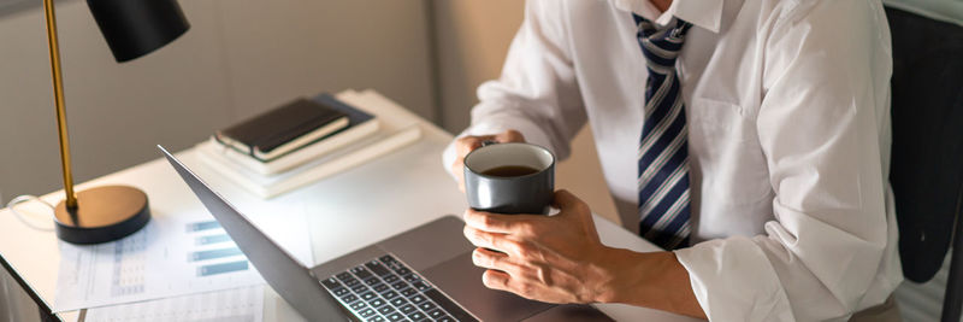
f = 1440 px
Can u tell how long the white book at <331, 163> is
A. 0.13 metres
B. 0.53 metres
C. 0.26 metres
C.
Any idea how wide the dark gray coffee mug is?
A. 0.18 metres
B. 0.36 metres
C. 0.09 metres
C.
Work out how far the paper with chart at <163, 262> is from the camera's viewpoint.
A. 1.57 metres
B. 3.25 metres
A.
